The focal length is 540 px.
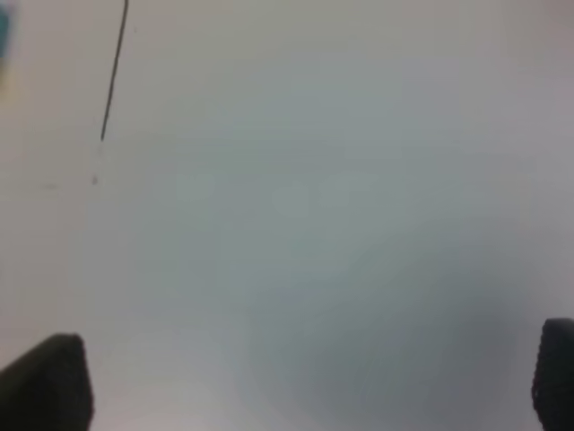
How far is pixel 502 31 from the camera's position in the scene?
0.397 meters

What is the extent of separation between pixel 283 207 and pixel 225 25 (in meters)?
0.149

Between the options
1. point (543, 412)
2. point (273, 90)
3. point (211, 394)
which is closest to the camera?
point (543, 412)

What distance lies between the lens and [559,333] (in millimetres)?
108

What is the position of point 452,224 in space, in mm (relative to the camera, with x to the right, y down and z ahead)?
(110, 3, 356)

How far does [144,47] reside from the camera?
396 millimetres

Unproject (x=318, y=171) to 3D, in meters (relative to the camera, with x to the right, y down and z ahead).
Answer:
(0.023, -0.033, 0.367)

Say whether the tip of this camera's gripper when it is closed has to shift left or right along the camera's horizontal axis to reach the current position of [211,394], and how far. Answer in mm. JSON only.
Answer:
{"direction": "left", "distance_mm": 48}

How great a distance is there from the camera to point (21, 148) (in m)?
0.368

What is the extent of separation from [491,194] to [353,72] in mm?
128

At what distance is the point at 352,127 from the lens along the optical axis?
378 mm

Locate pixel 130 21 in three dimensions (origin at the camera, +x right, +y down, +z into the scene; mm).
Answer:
(-114, -146, 403)

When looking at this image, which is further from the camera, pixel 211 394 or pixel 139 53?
pixel 139 53

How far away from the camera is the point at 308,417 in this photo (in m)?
0.316

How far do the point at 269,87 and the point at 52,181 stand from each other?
0.161 m

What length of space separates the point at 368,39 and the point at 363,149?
3.41 inches

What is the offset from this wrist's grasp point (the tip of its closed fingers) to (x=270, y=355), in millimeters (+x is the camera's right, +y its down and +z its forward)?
(-14, 51, 207)

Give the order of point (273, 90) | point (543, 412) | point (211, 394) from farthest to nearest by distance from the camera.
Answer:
point (273, 90) → point (211, 394) → point (543, 412)

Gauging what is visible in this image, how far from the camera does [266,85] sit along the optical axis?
387mm

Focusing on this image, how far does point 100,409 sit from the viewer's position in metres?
0.315

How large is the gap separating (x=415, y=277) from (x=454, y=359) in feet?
0.175

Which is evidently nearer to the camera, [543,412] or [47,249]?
[543,412]

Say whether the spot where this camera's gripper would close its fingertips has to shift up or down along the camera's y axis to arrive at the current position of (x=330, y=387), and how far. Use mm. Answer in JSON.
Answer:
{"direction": "down", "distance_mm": 69}

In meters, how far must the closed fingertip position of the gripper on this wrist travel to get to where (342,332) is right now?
0.218

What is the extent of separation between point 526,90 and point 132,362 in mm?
322

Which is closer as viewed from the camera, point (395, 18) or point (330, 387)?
point (330, 387)

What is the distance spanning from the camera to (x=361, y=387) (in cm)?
32.2
